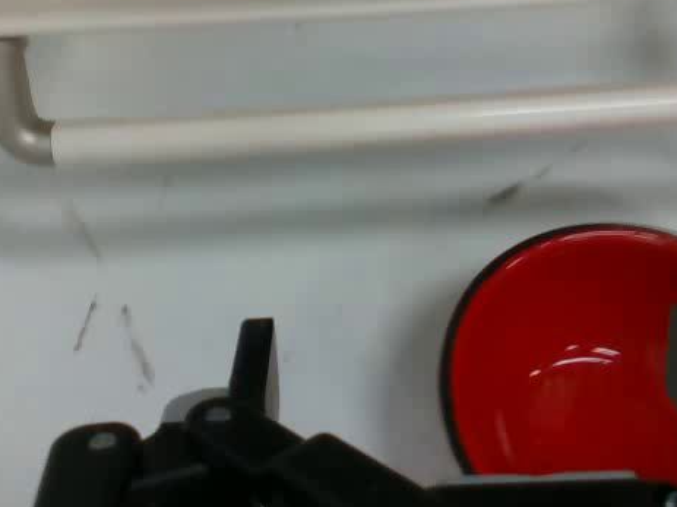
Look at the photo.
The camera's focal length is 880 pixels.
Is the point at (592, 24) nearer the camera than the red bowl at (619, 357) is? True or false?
False.
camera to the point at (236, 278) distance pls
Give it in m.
0.403
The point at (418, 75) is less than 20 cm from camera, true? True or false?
False.
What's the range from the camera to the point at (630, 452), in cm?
35.4
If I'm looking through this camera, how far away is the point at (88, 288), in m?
0.401
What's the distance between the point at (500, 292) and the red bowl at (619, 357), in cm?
6.4
